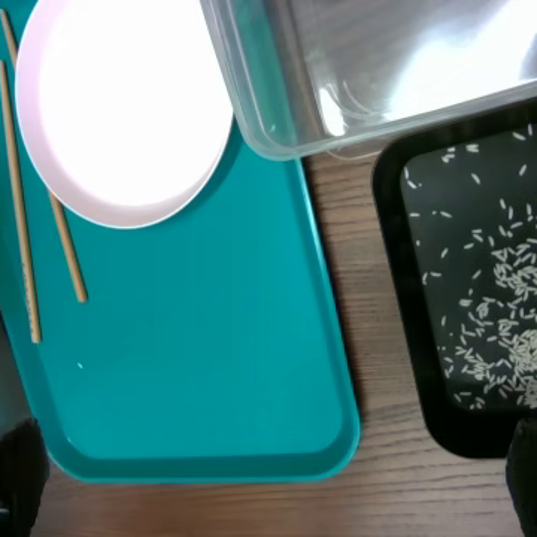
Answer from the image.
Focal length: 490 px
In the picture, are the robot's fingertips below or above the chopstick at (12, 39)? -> below
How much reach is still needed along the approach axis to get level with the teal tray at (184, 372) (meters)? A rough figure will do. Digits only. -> 0.24
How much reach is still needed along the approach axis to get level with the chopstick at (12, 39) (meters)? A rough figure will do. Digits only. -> 0.35
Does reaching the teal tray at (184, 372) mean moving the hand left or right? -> left
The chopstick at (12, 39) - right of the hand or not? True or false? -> false
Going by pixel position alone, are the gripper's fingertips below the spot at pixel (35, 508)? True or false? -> false
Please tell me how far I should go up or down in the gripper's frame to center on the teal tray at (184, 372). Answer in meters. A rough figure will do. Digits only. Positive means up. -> -0.16
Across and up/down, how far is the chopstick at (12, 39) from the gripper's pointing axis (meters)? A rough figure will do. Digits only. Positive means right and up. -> (-0.21, 0.08)
